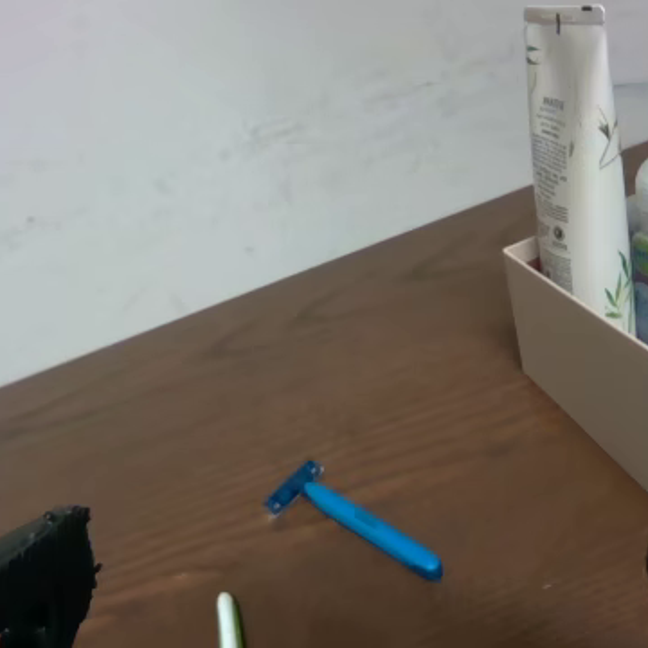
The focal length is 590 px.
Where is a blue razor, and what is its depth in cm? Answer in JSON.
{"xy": [404, 549], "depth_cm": 28.3}
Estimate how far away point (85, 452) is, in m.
0.454
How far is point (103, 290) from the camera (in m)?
0.584
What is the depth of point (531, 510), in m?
0.295
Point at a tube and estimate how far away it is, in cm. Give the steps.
Location: (580, 191)
Edge pixels: (535, 173), (621, 166)
Apparent span = sqrt((621 - 535)^2 + (173 - 166)^2) = 86 px
Physical span: about 4.5 cm
Depth = focal length * physical span / apparent span = 590 * 4.5 / 86 = 30.9 cm
